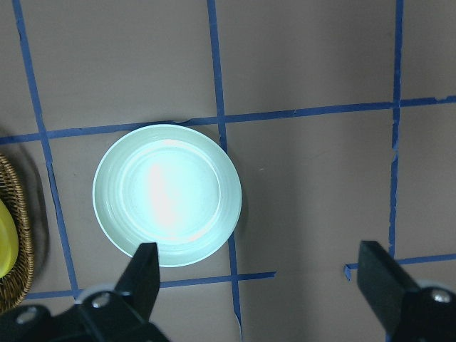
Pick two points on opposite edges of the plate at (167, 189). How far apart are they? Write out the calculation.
Real size: about 19.9 cm
Edges: (95, 172), (238, 216)
Size in pixels = sqrt((238 - 95)^2 + (216 - 172)^2) = 150 px
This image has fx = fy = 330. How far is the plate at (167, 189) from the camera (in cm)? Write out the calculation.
Distance from the camera = focal length * real size / size in pixels = 330 * 19.9 / 150 = 43.8 cm
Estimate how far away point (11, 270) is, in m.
0.473
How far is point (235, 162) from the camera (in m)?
0.464
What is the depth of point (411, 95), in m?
0.453
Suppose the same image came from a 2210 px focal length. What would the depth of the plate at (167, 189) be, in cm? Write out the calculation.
Distance from the camera = focal length * real size / size in pixels = 2210 * 19.9 / 150 = 293.2 cm
